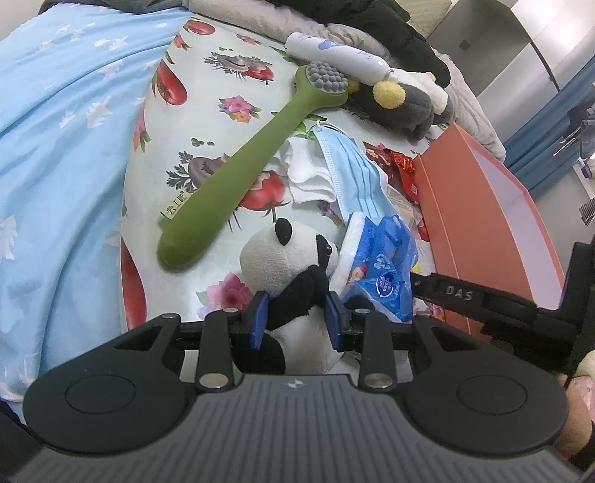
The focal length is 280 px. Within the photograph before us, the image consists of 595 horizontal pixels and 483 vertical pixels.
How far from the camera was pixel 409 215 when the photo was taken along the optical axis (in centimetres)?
37.7

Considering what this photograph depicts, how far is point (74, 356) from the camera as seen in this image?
0.133 meters

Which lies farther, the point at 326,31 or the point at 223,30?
the point at 326,31

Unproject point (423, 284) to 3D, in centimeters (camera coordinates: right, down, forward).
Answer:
(9.8, 4.0, 19.9)

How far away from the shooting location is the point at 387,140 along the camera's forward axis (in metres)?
0.479

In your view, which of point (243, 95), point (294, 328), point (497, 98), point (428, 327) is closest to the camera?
point (428, 327)

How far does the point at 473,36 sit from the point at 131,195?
2599mm

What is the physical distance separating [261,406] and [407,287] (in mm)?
191

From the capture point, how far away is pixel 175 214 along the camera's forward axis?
0.198 m

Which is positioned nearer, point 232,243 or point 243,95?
point 232,243

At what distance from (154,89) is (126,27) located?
0.974ft

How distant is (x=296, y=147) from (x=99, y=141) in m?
0.216

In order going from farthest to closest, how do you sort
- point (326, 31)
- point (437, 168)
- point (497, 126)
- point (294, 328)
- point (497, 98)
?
1. point (497, 126)
2. point (497, 98)
3. point (326, 31)
4. point (437, 168)
5. point (294, 328)

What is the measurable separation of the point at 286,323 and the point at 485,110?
242.3cm

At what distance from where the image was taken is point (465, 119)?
0.769m

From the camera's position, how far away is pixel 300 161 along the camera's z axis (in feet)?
0.994

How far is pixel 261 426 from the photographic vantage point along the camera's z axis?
0.149ft

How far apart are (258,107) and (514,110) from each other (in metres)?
2.493

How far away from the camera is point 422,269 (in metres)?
0.334

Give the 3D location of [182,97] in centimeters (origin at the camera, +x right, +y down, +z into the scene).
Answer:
(-13.9, -16.6, 29.1)

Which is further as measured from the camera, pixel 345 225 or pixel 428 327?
pixel 345 225

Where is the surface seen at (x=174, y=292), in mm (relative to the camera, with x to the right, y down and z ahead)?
(-91, 43, 190)

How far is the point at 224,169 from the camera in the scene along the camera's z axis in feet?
0.788
